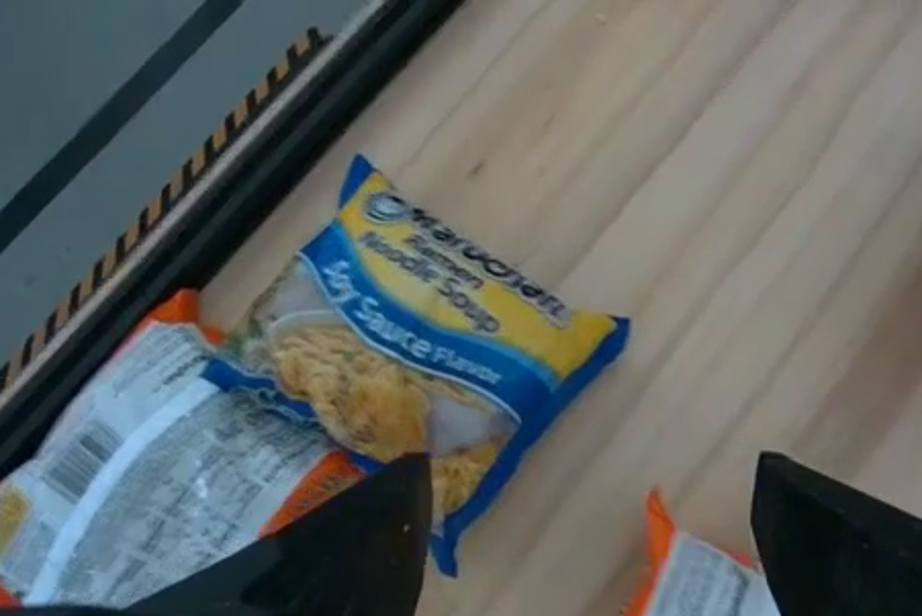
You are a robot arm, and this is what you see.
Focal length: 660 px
If the image were mistakenly rotated a full 360 degrees, which side of centre would the orange-and-white packet at [129, 459] land on, left or right?
(a) right
(b) left

b

A vertical line sweeps across the photo from right to left. Which does it reach last, the orange-and-white packet at [129, 459] or the blue-and-yellow soy sauce ramen packet at [426, 357]?
(a) the orange-and-white packet
(b) the blue-and-yellow soy sauce ramen packet

a

Would a rule saying the gripper must be to the right of the blue-and-yellow soy sauce ramen packet at [426, 357], in the camera's view, be satisfied?
(a) no
(b) yes

b

